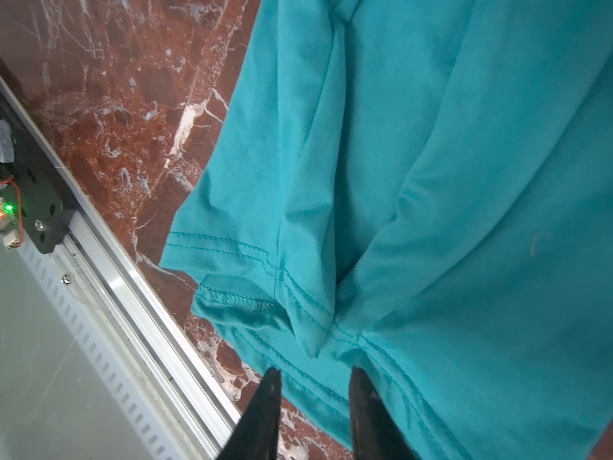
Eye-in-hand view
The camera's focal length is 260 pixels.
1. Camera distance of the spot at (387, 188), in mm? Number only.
121
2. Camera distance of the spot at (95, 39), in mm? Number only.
188
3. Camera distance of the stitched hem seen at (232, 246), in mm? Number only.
155
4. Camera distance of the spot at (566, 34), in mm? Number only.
88
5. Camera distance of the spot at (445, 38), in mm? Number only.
103
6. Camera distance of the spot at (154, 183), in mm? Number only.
190
